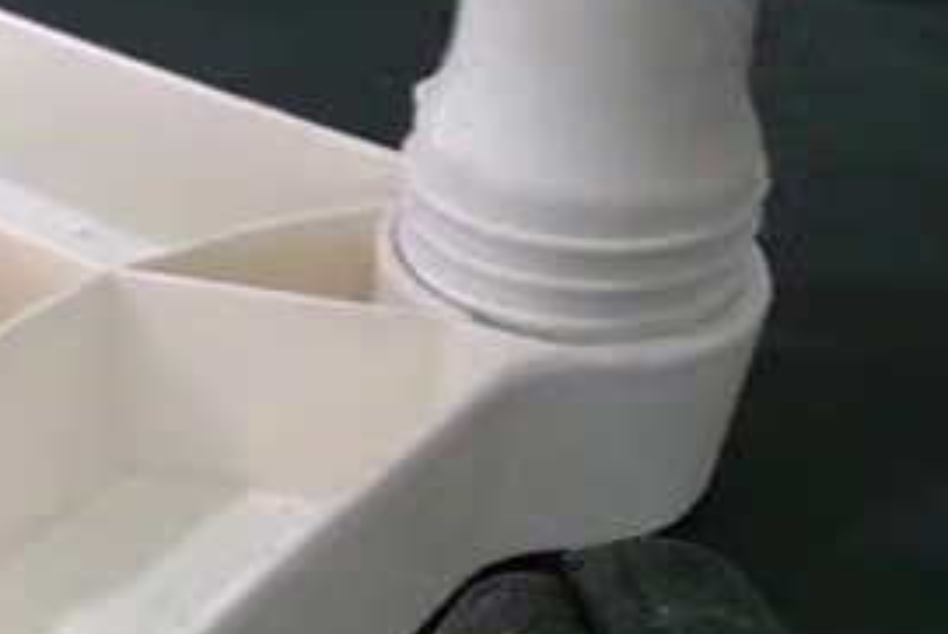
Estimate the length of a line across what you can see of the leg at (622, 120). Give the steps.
True size ~ 4.6 cm
Endpoints: (414, 120), (757, 120)
Apparent size = 757 - 414 = 343 px
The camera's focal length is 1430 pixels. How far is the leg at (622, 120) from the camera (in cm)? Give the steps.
Distance = focal length * true size / apparent size = 1430 * 4.6 / 343 = 19.2 cm
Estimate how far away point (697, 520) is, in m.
0.232
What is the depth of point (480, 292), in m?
0.190
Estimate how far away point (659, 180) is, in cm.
18.3
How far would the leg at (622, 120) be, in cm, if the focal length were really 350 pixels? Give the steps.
Distance = focal length * true size / apparent size = 350 * 4.6 / 343 = 4.7 cm
